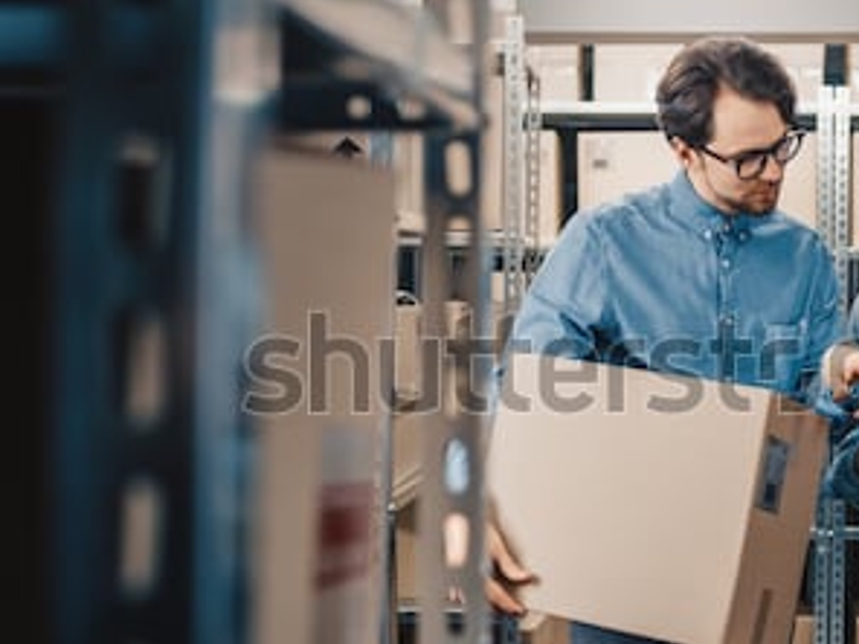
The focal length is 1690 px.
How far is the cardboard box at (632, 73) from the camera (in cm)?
310.0
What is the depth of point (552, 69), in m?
3.21
